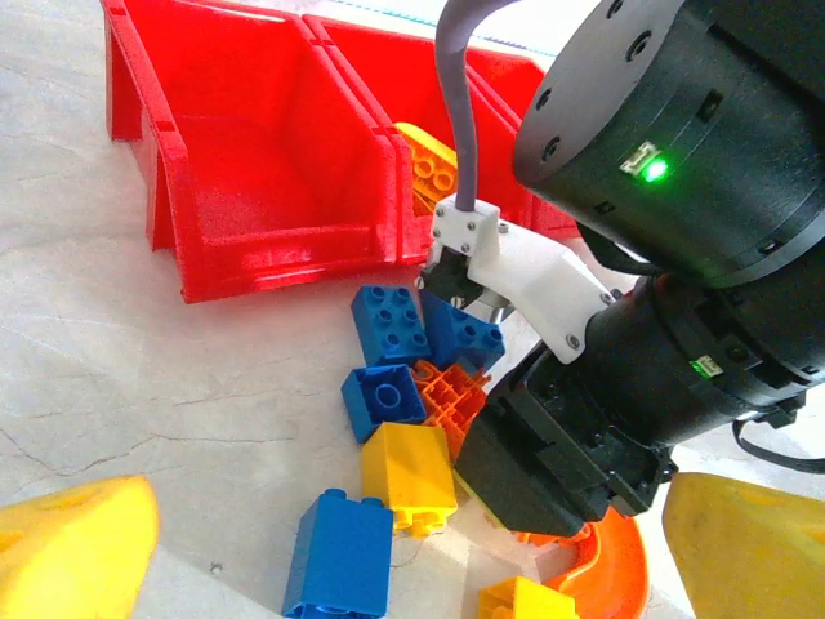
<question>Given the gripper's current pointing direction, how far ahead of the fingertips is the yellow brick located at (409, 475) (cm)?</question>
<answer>around 9.6 cm</answer>
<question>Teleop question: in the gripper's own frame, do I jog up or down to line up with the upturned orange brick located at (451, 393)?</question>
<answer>down</answer>
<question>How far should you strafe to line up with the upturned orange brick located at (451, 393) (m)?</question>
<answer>right: 0.024 m</answer>
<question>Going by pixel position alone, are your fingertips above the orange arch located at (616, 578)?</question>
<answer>yes</answer>
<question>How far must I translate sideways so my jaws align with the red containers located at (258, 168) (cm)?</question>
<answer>left: 9.9 cm</answer>
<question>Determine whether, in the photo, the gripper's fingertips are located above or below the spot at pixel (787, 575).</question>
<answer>above</answer>
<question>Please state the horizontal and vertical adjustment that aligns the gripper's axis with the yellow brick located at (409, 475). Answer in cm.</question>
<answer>right: 0.1 cm / down: 8.6 cm</answer>
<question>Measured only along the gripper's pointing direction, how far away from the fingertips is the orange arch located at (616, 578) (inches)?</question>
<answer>around 3.8 in</answer>
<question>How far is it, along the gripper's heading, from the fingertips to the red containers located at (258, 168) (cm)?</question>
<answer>around 28.0 cm</answer>
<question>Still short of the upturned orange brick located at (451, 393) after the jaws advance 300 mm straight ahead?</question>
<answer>no</answer>
